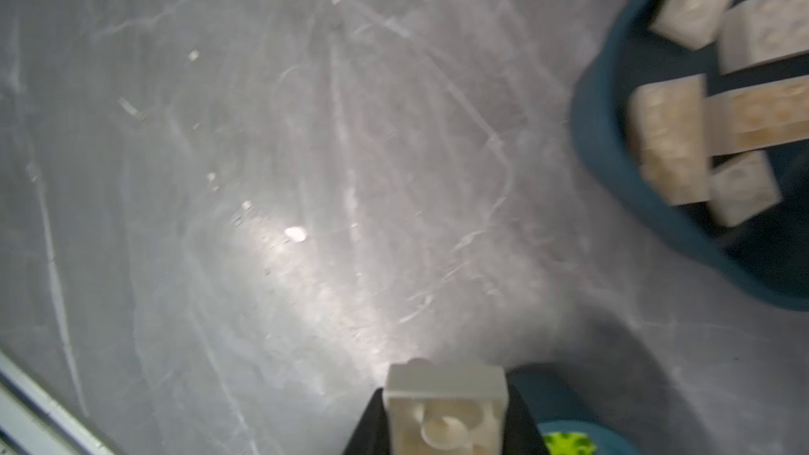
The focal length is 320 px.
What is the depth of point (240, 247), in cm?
20.7
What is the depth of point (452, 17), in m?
0.194
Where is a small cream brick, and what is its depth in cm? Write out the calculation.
Location: (744, 185)
Edges: (727, 161), (754, 215)
Size in pixels = √((754 - 727)² + (215 - 161)²) = 60 px
True size ≈ 3.5 cm
Distance from the camera = focal length · true size / size in pixels = 320 · 3.5 / 60 = 18.7 cm
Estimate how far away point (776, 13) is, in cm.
17.2
